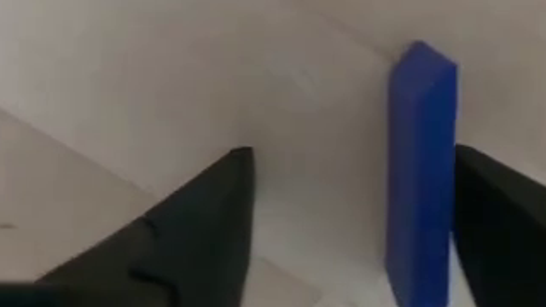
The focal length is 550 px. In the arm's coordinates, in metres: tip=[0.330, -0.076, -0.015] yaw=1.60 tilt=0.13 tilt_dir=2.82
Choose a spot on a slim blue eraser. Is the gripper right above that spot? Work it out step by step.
Slim blue eraser: at (420, 183)
Where the gripper would land: (349, 167)
Offset right in the image ≈ 0.009 m
Offset up in the image ≈ 0.005 m, after correcting for the viewing angle (in raw pixels, the point is below the landing spot)
Image right, in the arm's axes = (cos(yaw), sin(yaw)) = (cos(1.60), sin(1.60)) = (-0.029, 1.000)
Image up, in the arm's axes = (-sin(yaw), cos(yaw)) = (-1.000, -0.029)
Move = offset right × image right + offset up × image up = 0.009 × (-0.029, 1.000) + 0.005 × (-1.000, -0.029) = (-0.005, 0.009) m
Goal = tip + move = (0.330, -0.076) + (-0.005, 0.009) = (0.325, -0.067) m
Distance to move = √((-0.005)² + 0.009²) = 0.010 m
Lined up (within 0.02 m)? 0.010 < 0.02, so yes
